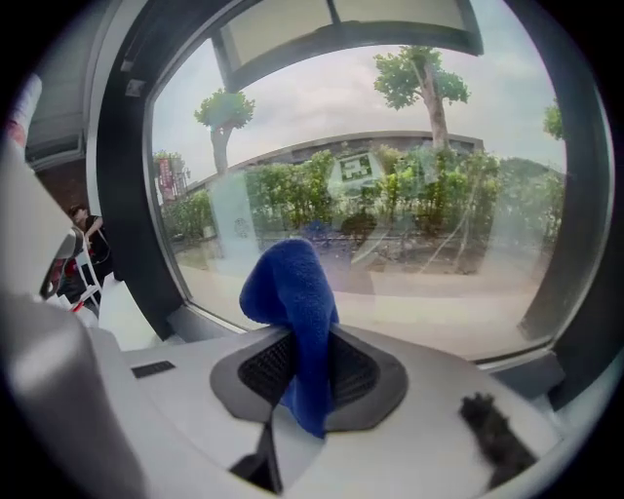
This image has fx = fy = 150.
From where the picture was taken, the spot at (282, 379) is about seventy-seven millimetres away.
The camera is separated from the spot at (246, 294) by one hundred thirteen millimetres.
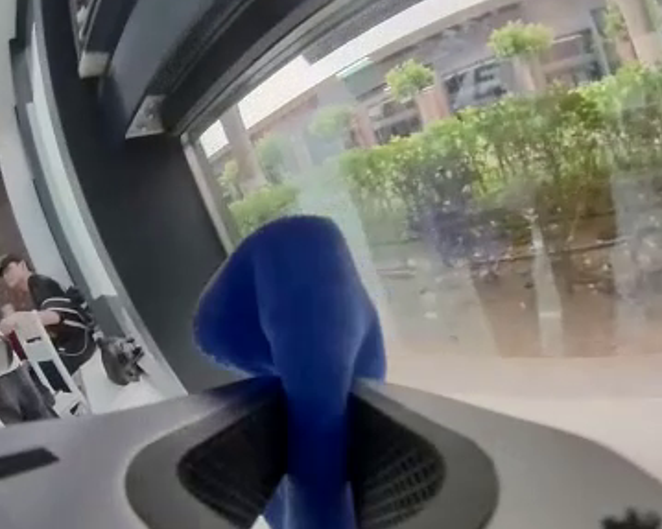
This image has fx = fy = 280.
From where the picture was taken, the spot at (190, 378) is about two hundred seventy-four millimetres away.
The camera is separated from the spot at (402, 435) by seventy-one millimetres.
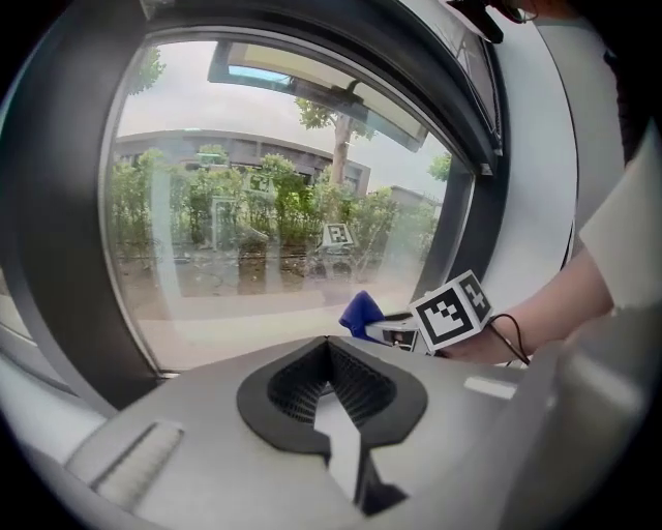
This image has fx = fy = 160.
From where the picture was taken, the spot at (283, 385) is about sixty-three millimetres away.
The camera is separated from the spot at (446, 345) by one hundred thirty-nine millimetres.
